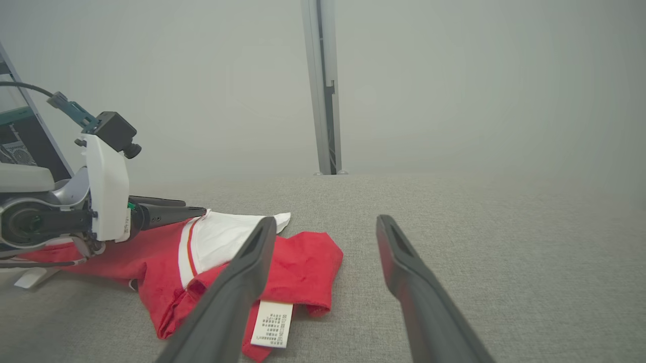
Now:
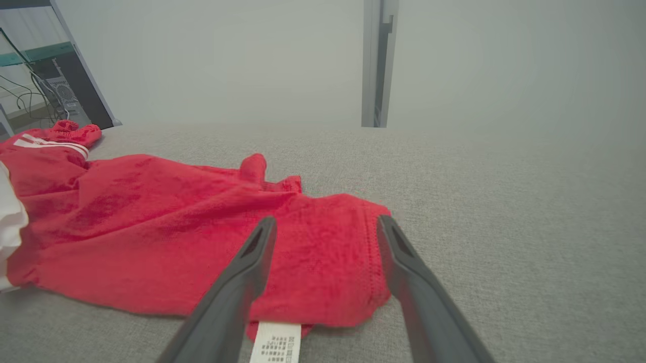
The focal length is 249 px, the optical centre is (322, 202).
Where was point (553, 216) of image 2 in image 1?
[457, 239]
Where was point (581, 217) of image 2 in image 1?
[477, 237]
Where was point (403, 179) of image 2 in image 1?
[345, 222]
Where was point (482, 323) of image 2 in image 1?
[399, 329]
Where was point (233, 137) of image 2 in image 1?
[201, 196]
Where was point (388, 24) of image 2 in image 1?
[331, 87]
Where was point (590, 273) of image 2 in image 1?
[480, 281]
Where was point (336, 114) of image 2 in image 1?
[296, 162]
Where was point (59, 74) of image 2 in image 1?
[17, 139]
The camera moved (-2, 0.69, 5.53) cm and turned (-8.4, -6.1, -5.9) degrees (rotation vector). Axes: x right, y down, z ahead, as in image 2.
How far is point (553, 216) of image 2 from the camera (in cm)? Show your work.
Same point in image 1: (457, 239)
Lens distortion: too large to triangulate
Depth ≈ 19.8 cm
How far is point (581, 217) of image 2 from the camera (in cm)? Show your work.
Same point in image 1: (477, 237)
Lens distortion: too large to triangulate
Depth ≈ 19.5 cm
